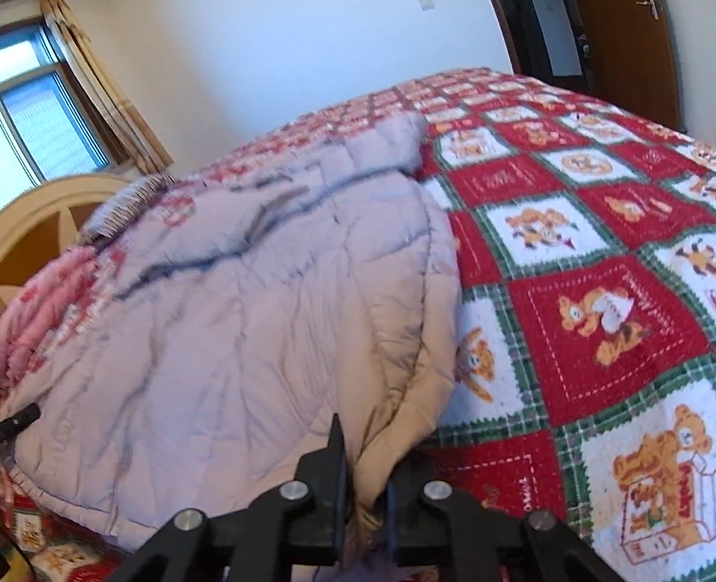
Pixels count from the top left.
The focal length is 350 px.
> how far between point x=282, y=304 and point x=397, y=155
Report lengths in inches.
It's about 8.0 in.
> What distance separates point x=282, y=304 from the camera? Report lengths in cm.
Looks like 22.1 cm.
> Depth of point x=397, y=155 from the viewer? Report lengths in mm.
Looks like 329 mm.
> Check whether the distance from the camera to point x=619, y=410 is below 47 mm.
No.
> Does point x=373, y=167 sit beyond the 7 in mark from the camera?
Yes.
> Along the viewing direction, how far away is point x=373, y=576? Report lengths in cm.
Looks like 9.1 cm.
